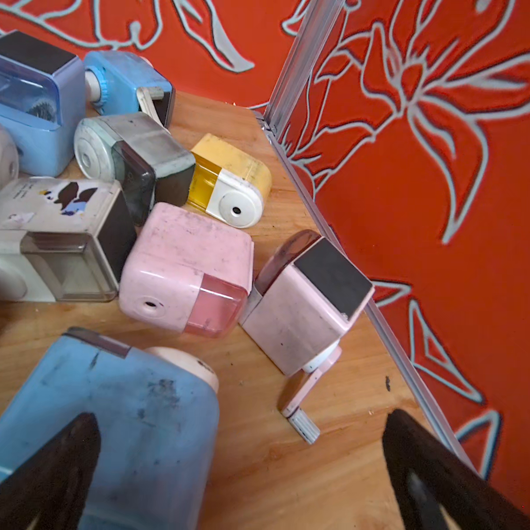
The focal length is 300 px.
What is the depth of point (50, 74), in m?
0.20
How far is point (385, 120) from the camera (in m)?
0.35
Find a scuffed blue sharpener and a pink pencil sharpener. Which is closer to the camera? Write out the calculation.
Scuffed blue sharpener: at (124, 72), depth ≈ 29.1 cm
Pink pencil sharpener: at (186, 284), depth ≈ 17.9 cm
Comparison: 17.9 < 29.1
Answer: pink pencil sharpener
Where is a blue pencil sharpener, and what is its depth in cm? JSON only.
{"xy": [29, 76], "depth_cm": 20.2}
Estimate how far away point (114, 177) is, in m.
0.24
